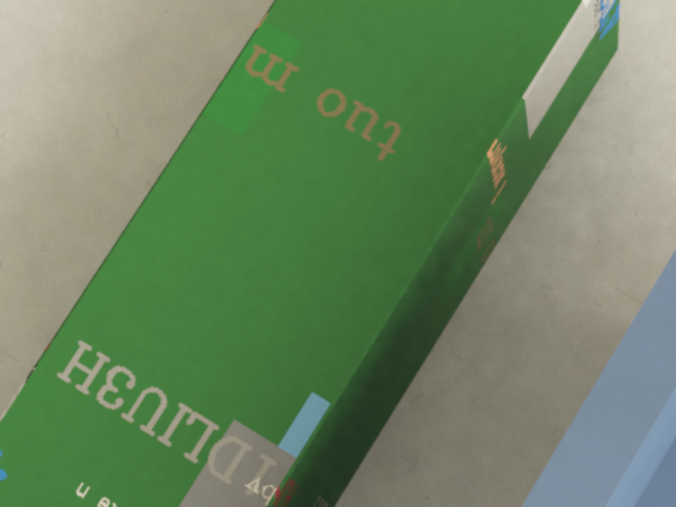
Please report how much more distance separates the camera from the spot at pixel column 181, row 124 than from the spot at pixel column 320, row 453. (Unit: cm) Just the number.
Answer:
8.3
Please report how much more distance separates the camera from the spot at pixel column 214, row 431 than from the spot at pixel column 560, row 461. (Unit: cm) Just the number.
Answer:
6.3
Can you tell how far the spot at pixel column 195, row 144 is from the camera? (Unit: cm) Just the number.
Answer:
42.9
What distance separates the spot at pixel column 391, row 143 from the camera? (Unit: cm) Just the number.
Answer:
42.2
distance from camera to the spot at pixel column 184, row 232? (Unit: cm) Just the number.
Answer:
42.4
